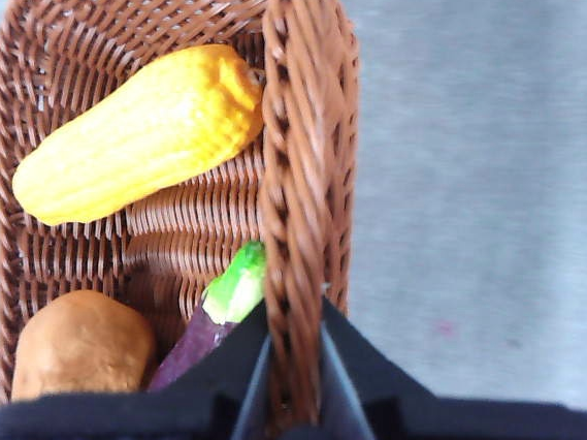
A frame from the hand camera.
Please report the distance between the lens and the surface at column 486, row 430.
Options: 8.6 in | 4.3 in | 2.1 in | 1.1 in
2.1 in
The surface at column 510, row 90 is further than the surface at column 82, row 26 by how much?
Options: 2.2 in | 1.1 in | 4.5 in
2.2 in
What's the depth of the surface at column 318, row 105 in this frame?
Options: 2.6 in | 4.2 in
4.2 in
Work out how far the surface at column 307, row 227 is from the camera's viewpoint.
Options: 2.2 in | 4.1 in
4.1 in
